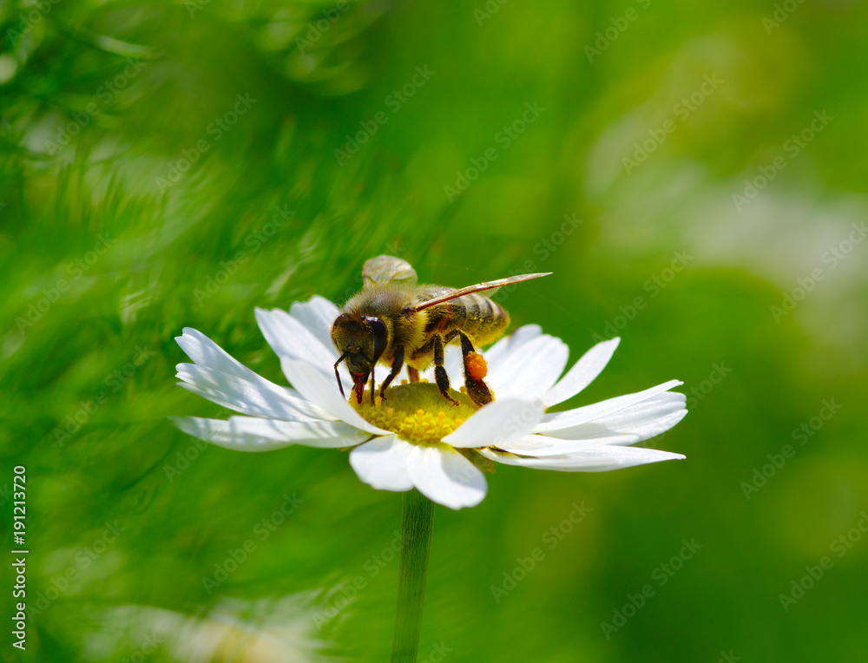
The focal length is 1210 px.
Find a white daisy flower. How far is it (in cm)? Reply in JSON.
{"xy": [423, 411], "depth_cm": 8.5}
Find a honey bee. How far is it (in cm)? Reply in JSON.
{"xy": [417, 326], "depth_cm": 9.2}
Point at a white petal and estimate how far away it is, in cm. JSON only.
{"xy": [588, 458], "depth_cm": 7.4}
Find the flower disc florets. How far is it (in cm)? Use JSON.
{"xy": [416, 411], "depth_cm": 8.5}
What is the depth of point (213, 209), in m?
0.094
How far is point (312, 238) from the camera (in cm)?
9.6
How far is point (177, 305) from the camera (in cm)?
8.7
